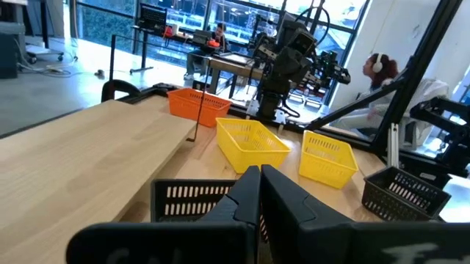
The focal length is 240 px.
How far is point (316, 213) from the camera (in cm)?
6.2
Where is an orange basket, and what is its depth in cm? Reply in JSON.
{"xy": [181, 109], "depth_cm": 63.4}
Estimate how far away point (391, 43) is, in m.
2.532
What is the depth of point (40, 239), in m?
0.199
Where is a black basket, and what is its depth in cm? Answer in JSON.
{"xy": [410, 204], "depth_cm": 39.8}
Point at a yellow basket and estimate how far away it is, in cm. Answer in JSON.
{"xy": [242, 134], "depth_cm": 57.2}
